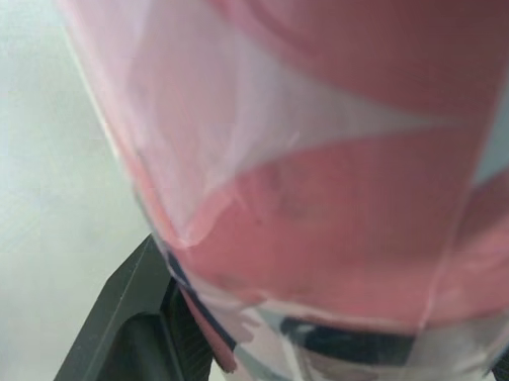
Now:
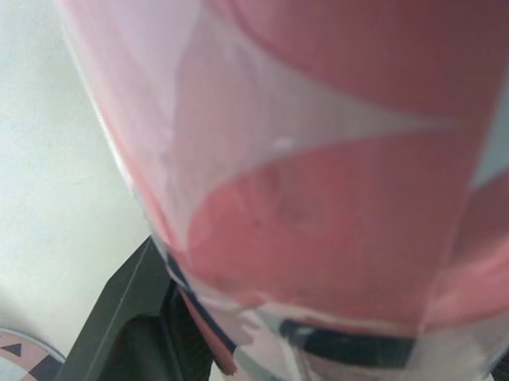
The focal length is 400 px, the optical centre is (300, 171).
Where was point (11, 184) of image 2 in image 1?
out of view
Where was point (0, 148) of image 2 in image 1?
out of view
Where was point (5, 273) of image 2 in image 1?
out of view
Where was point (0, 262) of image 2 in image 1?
out of view
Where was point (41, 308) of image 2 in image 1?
out of view
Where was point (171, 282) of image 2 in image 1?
on the gripper
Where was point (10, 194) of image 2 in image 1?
out of view
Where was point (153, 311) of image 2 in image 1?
on the gripper
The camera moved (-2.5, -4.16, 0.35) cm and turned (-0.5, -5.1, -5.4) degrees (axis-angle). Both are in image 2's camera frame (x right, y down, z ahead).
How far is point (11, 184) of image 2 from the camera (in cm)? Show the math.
In image 1: out of view, so can't triangulate
Depth ≈ 11.8 cm
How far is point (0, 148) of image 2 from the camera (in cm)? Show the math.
In image 1: out of view, so can't triangulate
Depth ≈ 11.6 cm
